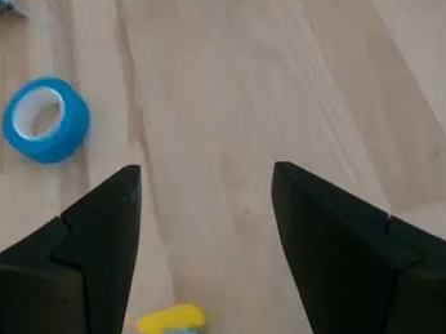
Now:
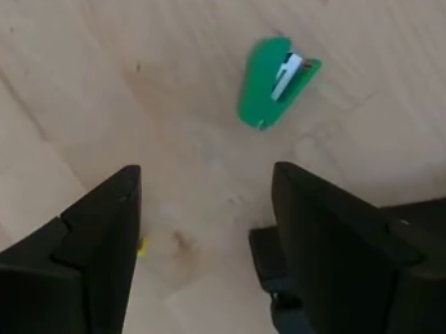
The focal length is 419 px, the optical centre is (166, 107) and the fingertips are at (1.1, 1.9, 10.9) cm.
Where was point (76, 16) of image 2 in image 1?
[216, 165]
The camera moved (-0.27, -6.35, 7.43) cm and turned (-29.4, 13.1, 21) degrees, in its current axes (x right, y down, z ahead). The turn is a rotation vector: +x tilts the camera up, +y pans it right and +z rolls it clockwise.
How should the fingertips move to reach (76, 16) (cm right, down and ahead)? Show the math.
Same point in image 1: (216, 165)
Lens distortion: small
Corrected for the turn = (216, 165) rotated by (29.4, -13.1, -21) degrees = (97, -59)
Shift in y = -59 - 16 = -75 px
Pixels from centre = -59 - 107 = -166 px
Depth = (focal length * move down - pixels from centre * move ahead) / shift = (419 * (-6.35) - (-166) * 7.43) / (-75) = (-2660.65 - (-1233.38)) / (-75) = -1427.27 / (-75) = 19.0 cm
Right of the camera = (x - centre x) * depth / focal length = (76 - 166) * 19.0 / 419 = -4.1 cm
Down from the camera = (y - centre y) * depth / focal length = (16 - 107) * 19.0 / 419 = -4.1 cm
Offset = (right, down, depth) - fingertips = (-4.1, -4.1, 19.0) - (1.1, 1.9, 10.9) = (-5.2, -6.0, 8.1) cm
Would the fingertips close on that exact spot? no
